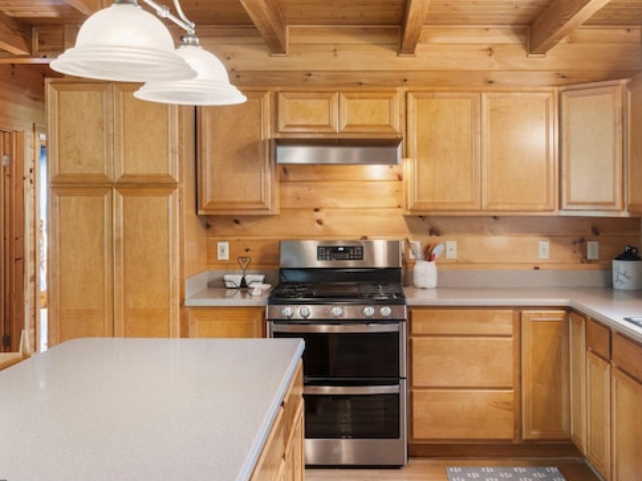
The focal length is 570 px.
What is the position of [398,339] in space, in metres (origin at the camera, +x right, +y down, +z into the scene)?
(0.42, 0.53, 3.07)

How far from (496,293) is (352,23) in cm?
185

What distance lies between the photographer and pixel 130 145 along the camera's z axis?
3173 millimetres

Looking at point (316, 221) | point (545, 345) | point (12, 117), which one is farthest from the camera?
point (12, 117)

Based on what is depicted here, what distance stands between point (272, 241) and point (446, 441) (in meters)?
1.58

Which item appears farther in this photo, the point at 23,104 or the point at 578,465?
the point at 23,104

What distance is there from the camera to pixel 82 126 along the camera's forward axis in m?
3.19

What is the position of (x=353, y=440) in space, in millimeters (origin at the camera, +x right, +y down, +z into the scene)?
(175, 1070, 3080)

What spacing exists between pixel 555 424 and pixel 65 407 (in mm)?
2615

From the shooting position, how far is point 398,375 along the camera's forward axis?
307 cm

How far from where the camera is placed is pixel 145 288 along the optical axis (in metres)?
3.19

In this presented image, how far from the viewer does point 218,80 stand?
1582 millimetres

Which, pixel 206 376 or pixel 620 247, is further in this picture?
pixel 620 247

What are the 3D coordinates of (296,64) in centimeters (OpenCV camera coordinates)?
(-15, -111, 358)

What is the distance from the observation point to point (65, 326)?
10.6 ft

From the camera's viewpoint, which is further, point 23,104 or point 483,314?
point 23,104

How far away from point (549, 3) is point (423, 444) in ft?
8.37

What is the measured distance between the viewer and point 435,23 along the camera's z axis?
3.44 meters

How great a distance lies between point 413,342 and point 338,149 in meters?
1.15

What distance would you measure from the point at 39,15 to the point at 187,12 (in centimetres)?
82

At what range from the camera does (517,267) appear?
360cm

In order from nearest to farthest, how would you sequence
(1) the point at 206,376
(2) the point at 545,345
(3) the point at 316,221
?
(1) the point at 206,376, (2) the point at 545,345, (3) the point at 316,221

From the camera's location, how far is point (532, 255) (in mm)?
3599
